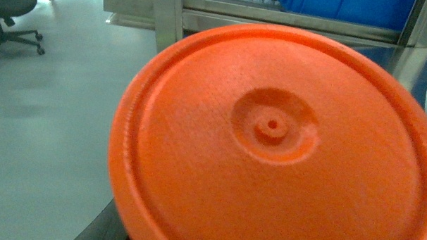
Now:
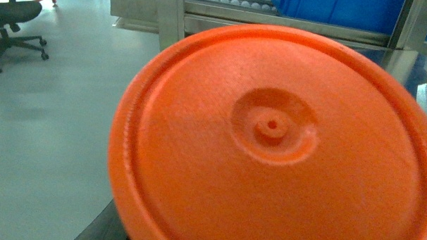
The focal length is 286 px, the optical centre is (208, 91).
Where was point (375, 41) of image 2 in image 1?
[385, 38]
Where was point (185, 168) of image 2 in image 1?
moved
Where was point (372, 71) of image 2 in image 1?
on the gripper
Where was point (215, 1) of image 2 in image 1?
out of view
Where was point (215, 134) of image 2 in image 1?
moved
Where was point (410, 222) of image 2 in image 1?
on the gripper
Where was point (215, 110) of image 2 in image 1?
moved
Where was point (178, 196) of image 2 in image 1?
moved
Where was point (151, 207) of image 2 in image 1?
on the gripper
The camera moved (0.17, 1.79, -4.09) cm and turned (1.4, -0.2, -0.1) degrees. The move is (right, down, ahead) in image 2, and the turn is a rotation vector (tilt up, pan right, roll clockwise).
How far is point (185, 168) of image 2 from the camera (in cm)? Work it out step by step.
Same point in image 1: it moved, so can't triangulate
Depth by eye ≈ 6.9 cm
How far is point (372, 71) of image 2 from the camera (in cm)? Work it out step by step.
Same point in image 1: it moves with the camera, so can't triangulate
Depth by eye ≈ 8.2 cm
